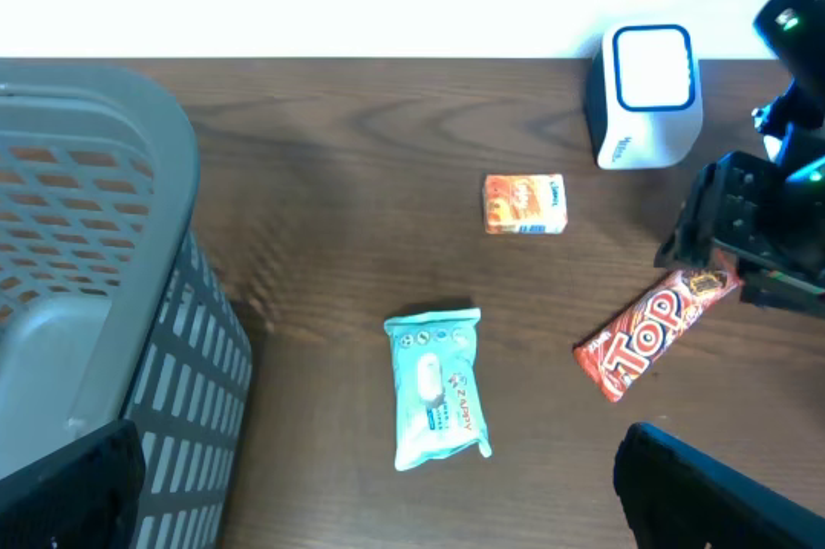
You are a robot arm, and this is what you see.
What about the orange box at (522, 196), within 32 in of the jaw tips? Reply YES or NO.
YES
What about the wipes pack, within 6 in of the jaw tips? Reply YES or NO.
NO
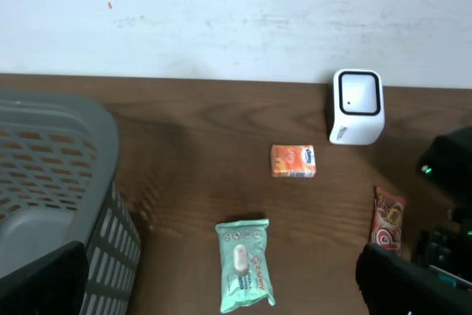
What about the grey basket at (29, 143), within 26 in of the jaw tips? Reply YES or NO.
YES
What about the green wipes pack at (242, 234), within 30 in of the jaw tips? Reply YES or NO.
YES
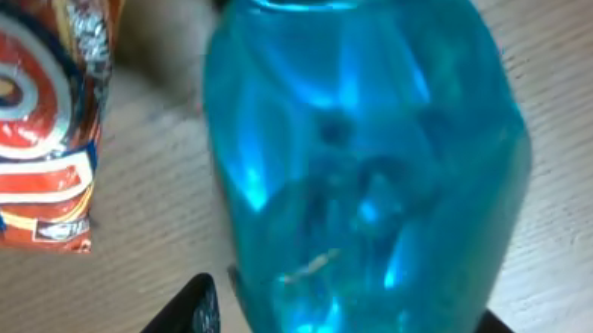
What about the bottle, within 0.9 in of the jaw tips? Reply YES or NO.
NO
